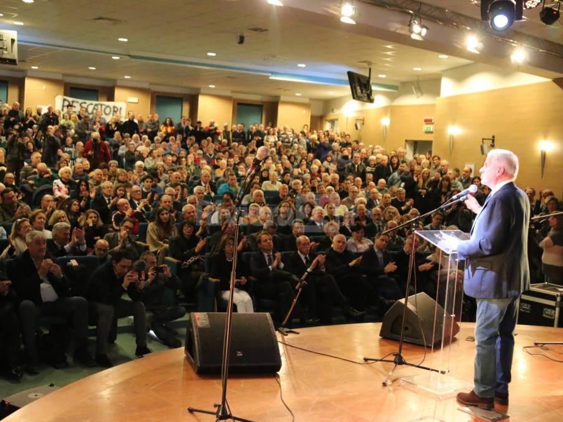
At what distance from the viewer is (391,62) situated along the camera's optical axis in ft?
40.3

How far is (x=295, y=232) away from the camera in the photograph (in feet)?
21.9

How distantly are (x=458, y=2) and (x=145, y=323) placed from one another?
5173 mm

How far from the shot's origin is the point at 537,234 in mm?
7739

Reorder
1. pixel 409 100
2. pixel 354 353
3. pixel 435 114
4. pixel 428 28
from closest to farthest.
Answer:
pixel 354 353
pixel 428 28
pixel 435 114
pixel 409 100

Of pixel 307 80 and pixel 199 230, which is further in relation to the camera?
pixel 307 80

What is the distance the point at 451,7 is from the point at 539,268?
348cm

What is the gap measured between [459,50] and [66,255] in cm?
611

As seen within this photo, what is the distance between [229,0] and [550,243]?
15.0 ft

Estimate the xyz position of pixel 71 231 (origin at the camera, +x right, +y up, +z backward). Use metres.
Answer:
(-2.18, -0.21, -6.10)

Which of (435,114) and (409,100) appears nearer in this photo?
(435,114)

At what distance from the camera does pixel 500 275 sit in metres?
2.81

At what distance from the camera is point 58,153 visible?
10470 millimetres

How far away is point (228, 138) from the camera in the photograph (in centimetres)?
1589

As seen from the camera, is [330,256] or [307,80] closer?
[330,256]

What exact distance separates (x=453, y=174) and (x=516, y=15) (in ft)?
17.1

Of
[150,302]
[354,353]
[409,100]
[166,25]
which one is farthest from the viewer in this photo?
[409,100]

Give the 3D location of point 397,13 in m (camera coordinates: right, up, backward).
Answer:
(1.46, 2.49, -7.42)

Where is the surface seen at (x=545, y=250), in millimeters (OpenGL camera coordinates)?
(2972, -450, -6640)

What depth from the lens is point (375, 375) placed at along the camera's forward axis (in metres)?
3.40

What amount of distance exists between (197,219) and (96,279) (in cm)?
183

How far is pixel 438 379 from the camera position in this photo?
10.4 feet

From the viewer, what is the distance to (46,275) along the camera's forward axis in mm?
4544
